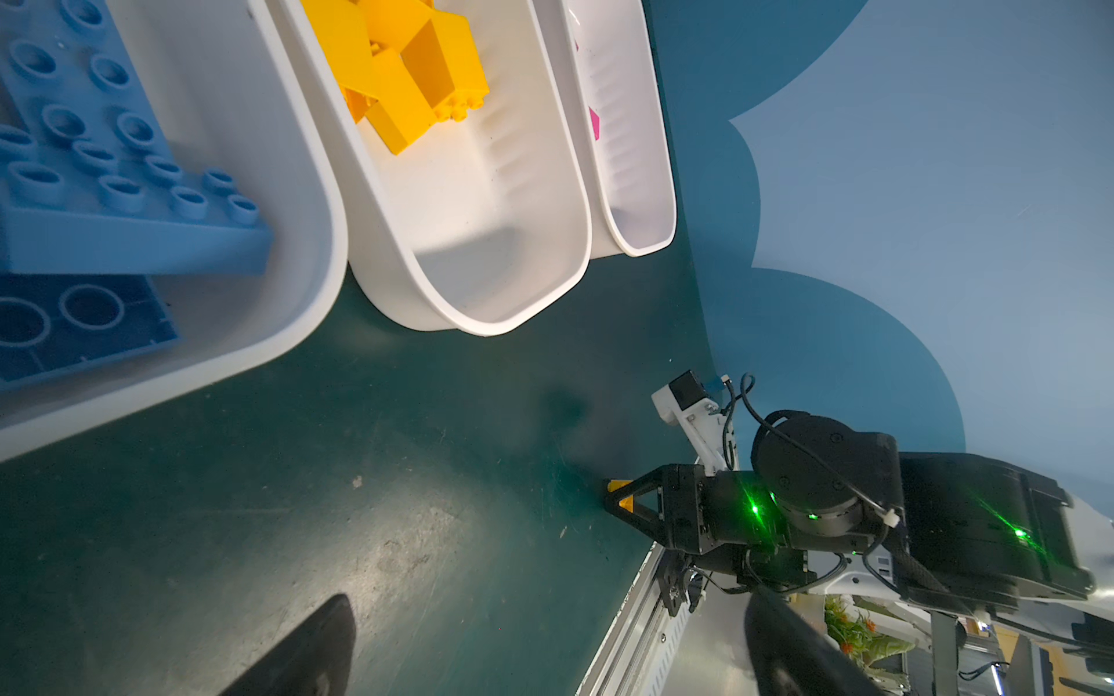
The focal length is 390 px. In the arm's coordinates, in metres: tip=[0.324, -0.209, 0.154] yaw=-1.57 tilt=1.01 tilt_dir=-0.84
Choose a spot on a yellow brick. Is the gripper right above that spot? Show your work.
Yellow brick: pixel (438, 54)
Where the gripper would land: (309, 519)
Gap right in the image ≈ 0.032 m
Gap up in the image ≈ 0.229 m
Image right, in the arm's axes = (cos(yaw), sin(yaw)) = (cos(-1.57), sin(-1.57)) = (0.001, -1.000)
Image up, in the arm's axes = (-sin(yaw), cos(yaw)) = (1.000, 0.001)
Move = gap right · image right + gap up · image up = 0.032 · (0.001, -1.000) + 0.229 · (1.000, 0.001) = (0.229, -0.032) m
New position = tip + move = (0.324, -0.209) + (0.229, -0.032) = (0.553, -0.241) m
Length of the move = √(0.229² + (-0.032)²) = 0.231 m
Lined up (within 0.02 m)? 0.231 ≥ 0.02, so no
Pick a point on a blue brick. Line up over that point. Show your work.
Blue brick: pixel (94, 213)
Where the gripper would land: (309, 519)
Gap right in the image ≈ -0.077 m
Gap up in the image ≈ 0.095 m
Image right, in the arm's axes = (cos(yaw), sin(yaw)) = (cos(-1.57), sin(-1.57)) = (0.001, -1.000)
Image up, in the arm's axes = (-sin(yaw), cos(yaw)) = (1.000, 0.001)
Move = gap right · image right + gap up · image up = -0.077 · (0.001, -1.000) + 0.095 · (1.000, 0.001) = (0.095, 0.077) m
New position = tip + move = (0.324, -0.209) + (0.095, 0.077) = (0.419, -0.132) m
Length of the move = √(0.095² + 0.077²) = 0.122 m
Lined up already (within 0.02 m)? 0.122 ≥ 0.02, so no
